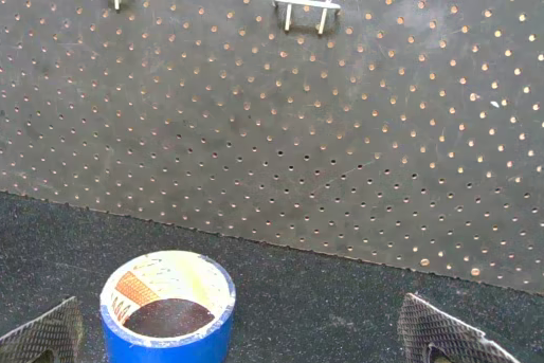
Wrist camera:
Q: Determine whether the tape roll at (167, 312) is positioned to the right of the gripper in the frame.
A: nope
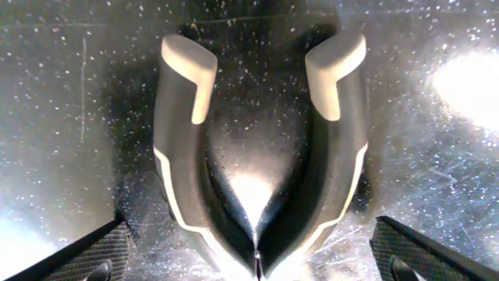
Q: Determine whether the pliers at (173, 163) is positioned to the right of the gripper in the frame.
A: nope
